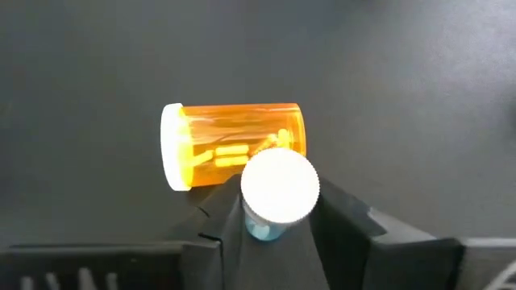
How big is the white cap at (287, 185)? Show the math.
Actual span: about 2.6 cm
Edge pixels: (241, 185), (318, 185)
Span in pixels = 318 - 241 = 77 px
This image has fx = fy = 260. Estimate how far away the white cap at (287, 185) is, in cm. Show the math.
Depth = focal length * actual span / span in pixels = 260 * 2.6 / 77 = 8.8 cm
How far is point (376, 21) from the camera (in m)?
0.21
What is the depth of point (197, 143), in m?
0.12
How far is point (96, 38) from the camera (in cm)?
21.2
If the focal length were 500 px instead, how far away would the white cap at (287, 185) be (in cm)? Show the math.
Depth = focal length * actual span / span in pixels = 500 * 2.6 / 77 = 16.9 cm
